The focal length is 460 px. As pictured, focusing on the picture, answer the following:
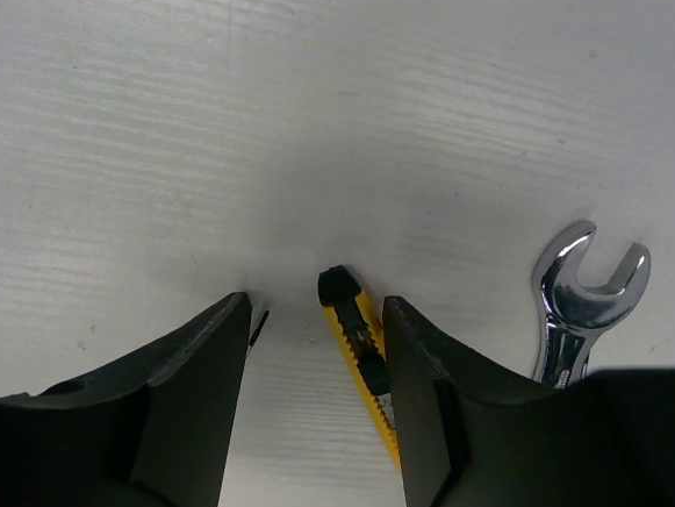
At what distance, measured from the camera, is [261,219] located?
5.46 inches

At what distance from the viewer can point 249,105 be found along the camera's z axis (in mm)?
127

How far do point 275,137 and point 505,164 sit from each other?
0.230 ft

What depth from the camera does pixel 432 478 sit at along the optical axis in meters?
0.083

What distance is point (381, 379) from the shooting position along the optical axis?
0.153m

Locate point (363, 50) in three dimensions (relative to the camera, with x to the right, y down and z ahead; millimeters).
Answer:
(7, -56, 125)

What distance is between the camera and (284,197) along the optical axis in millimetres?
137

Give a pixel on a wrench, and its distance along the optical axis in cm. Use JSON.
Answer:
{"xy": [580, 298], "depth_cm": 15.3}

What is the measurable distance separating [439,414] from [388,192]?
78 millimetres

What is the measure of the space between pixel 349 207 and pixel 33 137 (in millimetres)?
92

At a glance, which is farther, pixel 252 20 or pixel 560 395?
pixel 252 20

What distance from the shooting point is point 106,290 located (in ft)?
0.467

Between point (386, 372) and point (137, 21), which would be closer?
point (137, 21)

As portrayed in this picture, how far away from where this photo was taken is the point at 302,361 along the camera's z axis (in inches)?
6.18

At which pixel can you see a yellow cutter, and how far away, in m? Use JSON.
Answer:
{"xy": [359, 344], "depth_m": 0.151}

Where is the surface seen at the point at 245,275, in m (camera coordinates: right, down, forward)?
(-0.029, 0.007, 0.144)

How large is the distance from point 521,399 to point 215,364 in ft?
0.235

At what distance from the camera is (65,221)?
13.4cm
